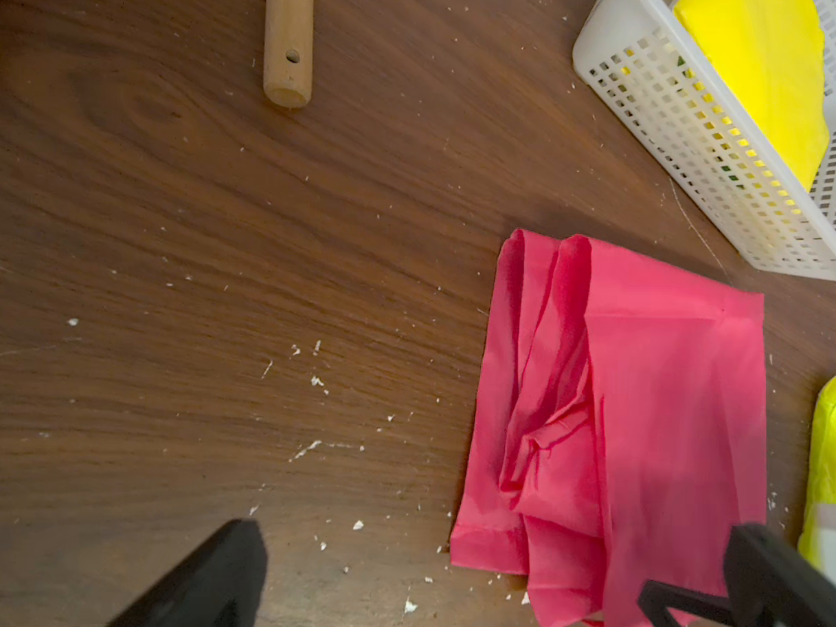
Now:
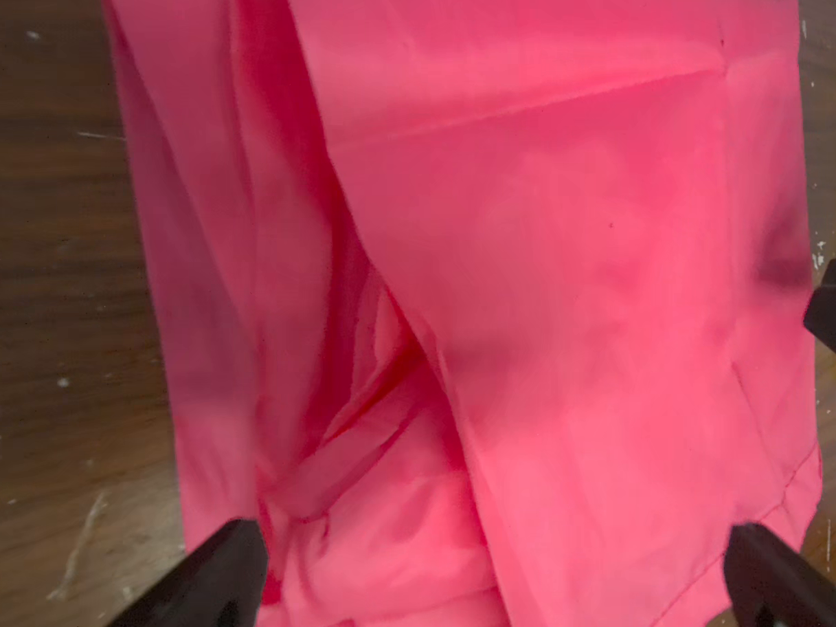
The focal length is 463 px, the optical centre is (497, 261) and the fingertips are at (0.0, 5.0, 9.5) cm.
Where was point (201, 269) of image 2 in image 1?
[510, 346]
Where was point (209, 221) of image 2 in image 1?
[522, 324]
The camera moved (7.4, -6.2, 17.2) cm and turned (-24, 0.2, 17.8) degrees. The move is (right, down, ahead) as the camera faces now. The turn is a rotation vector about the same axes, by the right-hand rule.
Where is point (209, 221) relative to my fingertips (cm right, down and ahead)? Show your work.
Match in image 1: (522, 324)
Lens distortion: small
With the camera's turn undone = (522, 324) rotated by (24, -0.2, -17.8) degrees = (509, 118)
Shift in x = 509 − 209 = 300 px
Pixels from centre = 509 − 497 = 12 px
Depth = (focal length × move right − pixels from centre × move ahead) ÷ shift = (463 × 7.4 − 12 × 17.2) ÷ 300 = (3426.2 − 206.4) ÷ 300 = 3219.8 ÷ 300 = 10.7 cm
Right of the camera = (x − centre x) × depth ÷ focal length = (209 − 497) × 10.7 ÷ 463 = -6.7 cm
Down from the camera = (y − centre y) × depth ÷ focal length = (221 − 261) × 10.7 ÷ 463 = -0.9 cm
Offset = (right, down, depth) − fingertips = (-6.7, -0.9, 10.7) − (0.0, 5.0, 9.5) = (-6.7, -5.9, 1.2) cm
Between the fingers? no
